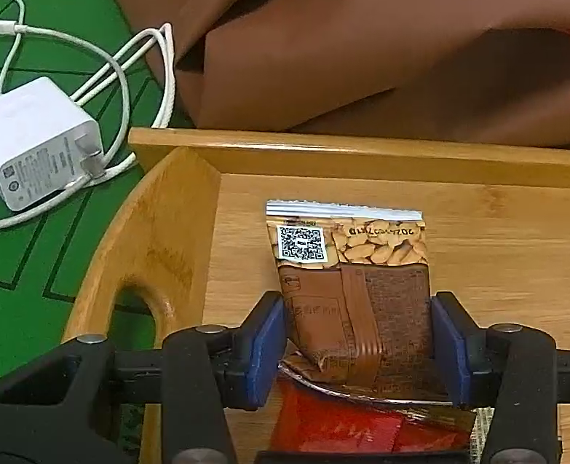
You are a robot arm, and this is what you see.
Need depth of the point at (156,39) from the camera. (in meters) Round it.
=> It's about 0.30 meters away.
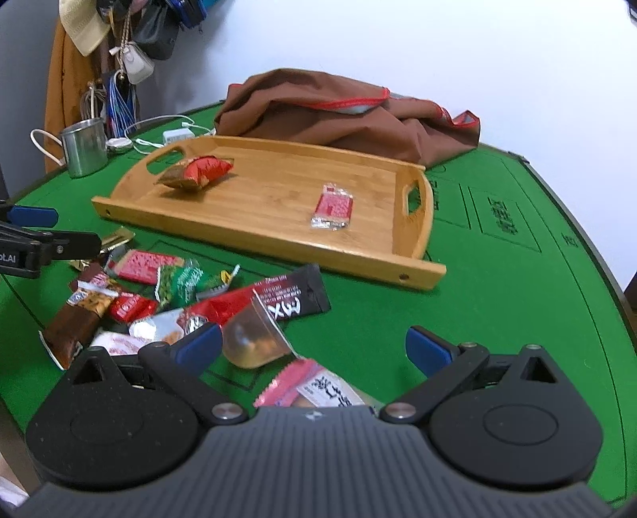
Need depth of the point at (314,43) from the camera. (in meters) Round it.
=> It's about 0.75 meters away.
